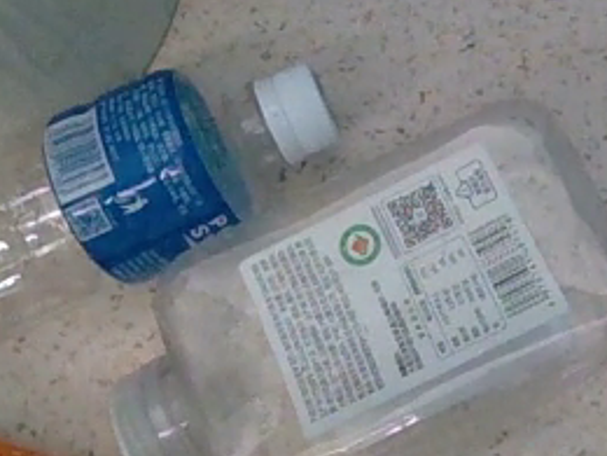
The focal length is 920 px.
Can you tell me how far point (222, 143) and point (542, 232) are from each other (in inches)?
4.46

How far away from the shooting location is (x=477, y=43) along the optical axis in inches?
13.59

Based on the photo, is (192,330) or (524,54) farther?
(524,54)

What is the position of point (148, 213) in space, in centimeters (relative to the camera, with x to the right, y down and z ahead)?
(-4.7, -0.5, 30.3)

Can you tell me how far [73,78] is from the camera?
34.9 cm

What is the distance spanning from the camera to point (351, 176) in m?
0.289

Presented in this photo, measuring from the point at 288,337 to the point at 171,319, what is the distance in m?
0.037

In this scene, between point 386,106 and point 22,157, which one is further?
point 386,106

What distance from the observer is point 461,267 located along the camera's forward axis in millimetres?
268

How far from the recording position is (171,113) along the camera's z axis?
301mm

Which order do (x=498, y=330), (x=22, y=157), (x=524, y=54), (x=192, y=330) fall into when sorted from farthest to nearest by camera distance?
(x=524, y=54)
(x=22, y=157)
(x=192, y=330)
(x=498, y=330)

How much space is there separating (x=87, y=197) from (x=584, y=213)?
154 mm

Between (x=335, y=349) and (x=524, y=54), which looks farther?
(x=524, y=54)

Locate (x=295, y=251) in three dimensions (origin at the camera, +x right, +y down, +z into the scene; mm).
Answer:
(-2, 7, 285)

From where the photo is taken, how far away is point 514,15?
34.4 centimetres

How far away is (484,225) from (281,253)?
0.063 metres

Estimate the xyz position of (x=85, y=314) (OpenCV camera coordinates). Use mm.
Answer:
(-78, 31, 360)

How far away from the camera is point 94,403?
13.67 inches

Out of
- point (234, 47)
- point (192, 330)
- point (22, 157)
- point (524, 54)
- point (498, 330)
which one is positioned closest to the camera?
point (498, 330)

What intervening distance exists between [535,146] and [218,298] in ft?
0.349

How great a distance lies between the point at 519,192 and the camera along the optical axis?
267 mm

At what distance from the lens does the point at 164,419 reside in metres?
0.288

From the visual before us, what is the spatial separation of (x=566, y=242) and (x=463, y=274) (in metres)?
0.032
